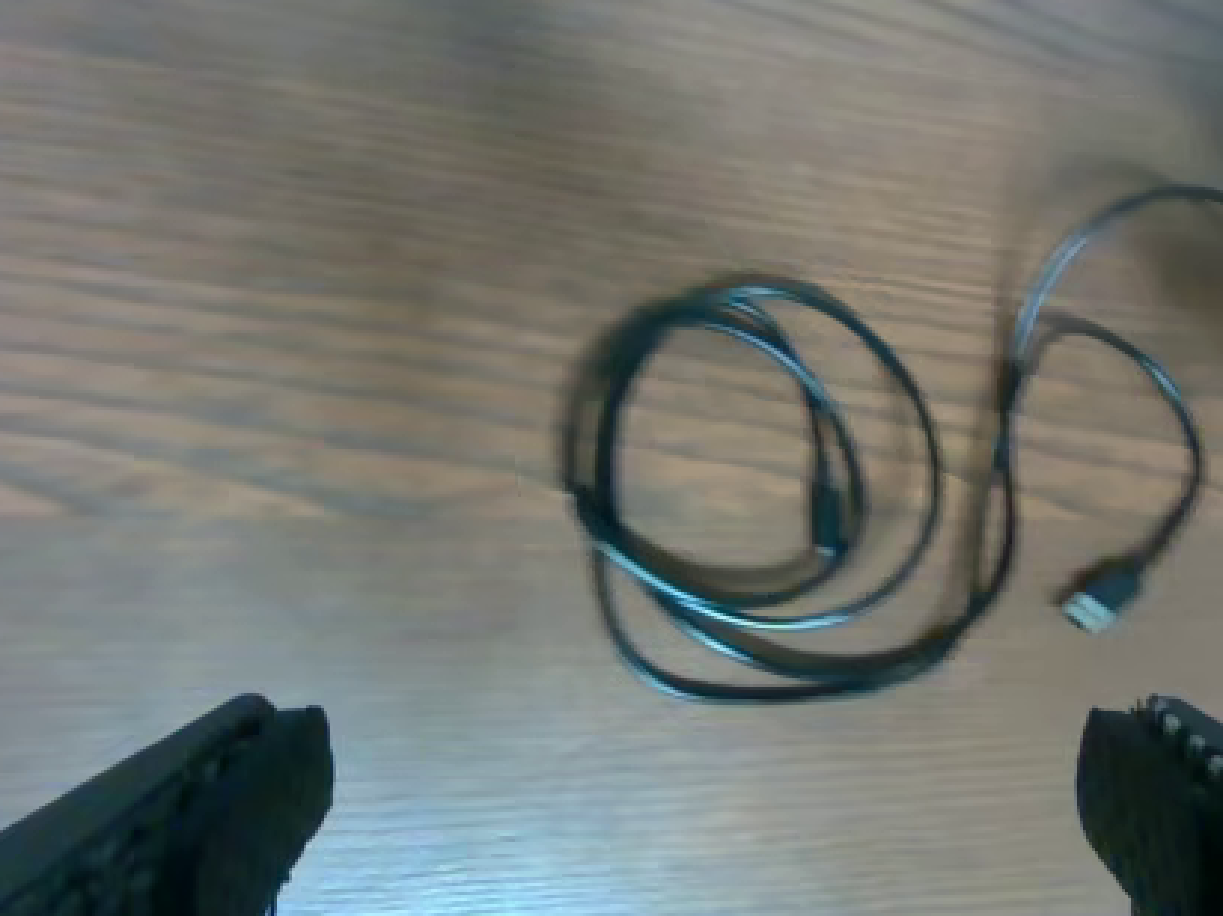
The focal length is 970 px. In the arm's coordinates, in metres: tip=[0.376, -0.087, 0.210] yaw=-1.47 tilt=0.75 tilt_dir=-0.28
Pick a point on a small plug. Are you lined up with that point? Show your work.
Small plug: at (1105, 590)
Spot straight below the gripper: (472, 674)
Offset right in the picture: about 0.227 m
Offset up in the picture: about 0.030 m
Picture right, in the arm's axes = (cos(yaw), sin(yaw)) = (cos(-1.47), sin(-1.47)) = (0.101, -0.995)
Picture up, in the arm's axes = (-sin(yaw), cos(yaw)) = (0.995, 0.101)
Move = offset right * picture right + offset up * picture up = 0.227 * (0.101, -0.995) + 0.030 * (0.995, 0.101) = (0.053, -0.223) m
New position = tip + move = (0.376, -0.087) + (0.053, -0.223) = (0.429, -0.310) m
Length of the move = sqrt(0.053^2 + (-0.223)^2) = 0.229 m
Lined up (within 0.02 m)? 0.229 >= 0.02, so no
